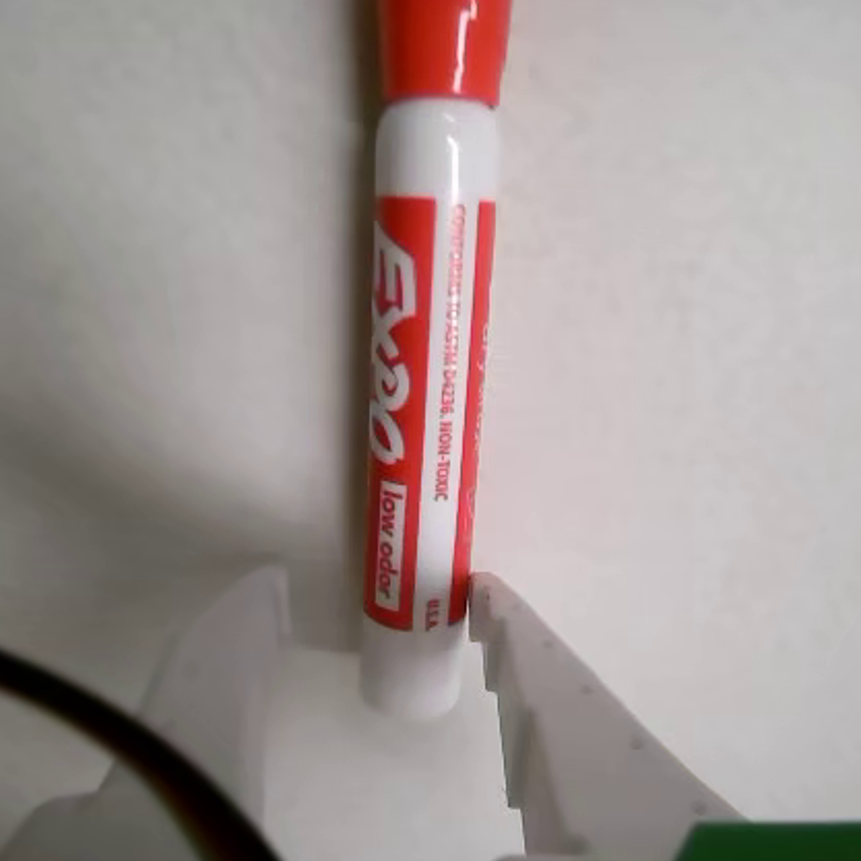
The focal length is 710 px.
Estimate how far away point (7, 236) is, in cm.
10.8
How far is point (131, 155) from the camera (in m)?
0.105
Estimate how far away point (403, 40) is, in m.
0.093
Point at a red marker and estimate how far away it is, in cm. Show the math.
Pixel: (426, 403)
Opposite edges: (373, 352), (486, 355)
Apparent size = sqrt((486 - 373)^2 + (355 - 352)^2) = 113 px
Real size: about 1.7 cm
Distance = focal length * real size / apparent size = 710 * 1.7 / 113 = 10.7 cm
